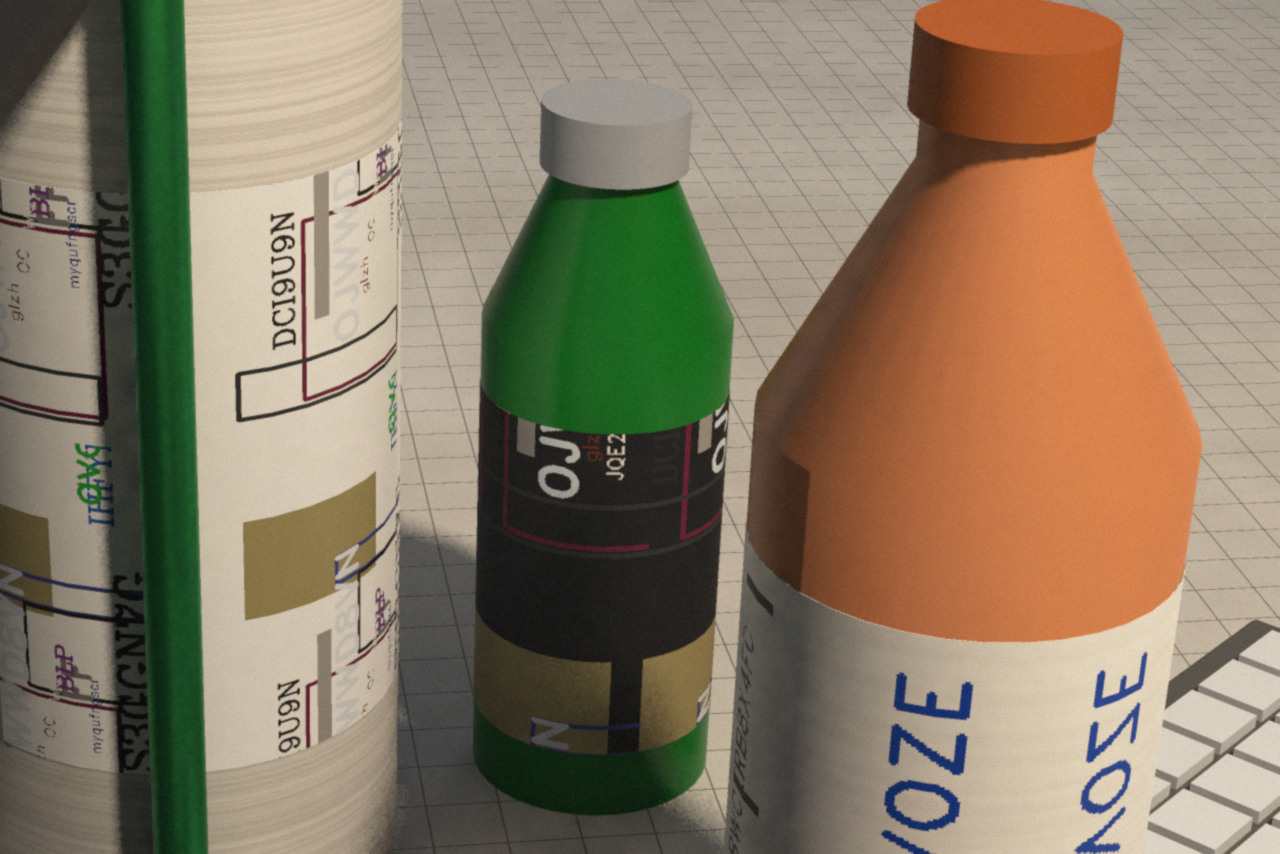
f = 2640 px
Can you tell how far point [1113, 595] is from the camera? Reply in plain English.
It's roughly 387mm from the lens.
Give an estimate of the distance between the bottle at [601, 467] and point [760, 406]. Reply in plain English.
I get 126mm.
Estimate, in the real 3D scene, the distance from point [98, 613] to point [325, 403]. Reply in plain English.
56mm
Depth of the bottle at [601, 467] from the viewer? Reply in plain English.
527mm from the camera.
